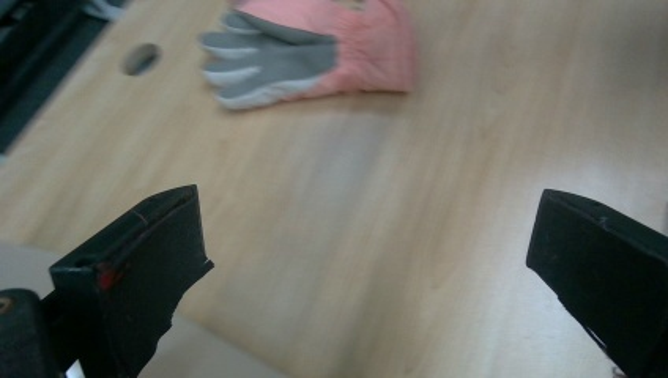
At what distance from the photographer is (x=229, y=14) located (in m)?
0.354

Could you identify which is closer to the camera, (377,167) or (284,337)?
(284,337)

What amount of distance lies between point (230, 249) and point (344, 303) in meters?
0.105

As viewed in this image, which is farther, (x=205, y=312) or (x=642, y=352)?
(x=205, y=312)

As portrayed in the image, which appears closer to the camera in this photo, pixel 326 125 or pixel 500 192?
pixel 500 192

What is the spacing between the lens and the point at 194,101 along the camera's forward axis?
0.358 metres

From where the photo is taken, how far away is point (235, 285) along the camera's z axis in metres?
0.271

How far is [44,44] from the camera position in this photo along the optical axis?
1484mm

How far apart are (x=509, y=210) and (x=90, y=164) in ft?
1.308

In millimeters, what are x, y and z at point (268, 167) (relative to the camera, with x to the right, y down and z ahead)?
(-59, -20, 308)

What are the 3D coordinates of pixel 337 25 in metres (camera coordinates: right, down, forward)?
(0.003, -0.146, 0.305)

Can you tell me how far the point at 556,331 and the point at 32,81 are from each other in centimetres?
190.3

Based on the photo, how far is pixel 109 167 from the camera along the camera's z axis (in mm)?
347

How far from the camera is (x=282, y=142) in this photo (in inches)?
12.42

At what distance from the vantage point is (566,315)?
22.0 cm

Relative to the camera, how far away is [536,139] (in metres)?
0.270

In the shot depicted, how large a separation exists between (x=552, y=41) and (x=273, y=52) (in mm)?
251
